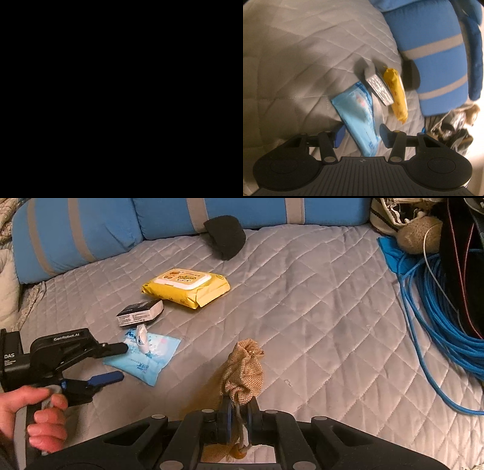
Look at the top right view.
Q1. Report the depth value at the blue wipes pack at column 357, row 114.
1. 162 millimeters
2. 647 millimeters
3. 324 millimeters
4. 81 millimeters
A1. 1. 162 millimeters

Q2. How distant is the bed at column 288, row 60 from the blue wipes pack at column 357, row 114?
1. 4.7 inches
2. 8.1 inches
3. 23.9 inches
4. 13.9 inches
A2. 1. 4.7 inches

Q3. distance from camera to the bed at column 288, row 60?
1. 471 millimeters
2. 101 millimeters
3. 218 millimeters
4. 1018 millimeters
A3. 2. 101 millimeters

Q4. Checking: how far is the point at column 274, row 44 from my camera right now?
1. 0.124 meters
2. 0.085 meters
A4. 2. 0.085 meters

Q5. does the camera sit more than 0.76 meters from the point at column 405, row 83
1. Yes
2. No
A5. 2. No

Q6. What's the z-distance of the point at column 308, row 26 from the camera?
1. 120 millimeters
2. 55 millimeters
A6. 1. 120 millimeters

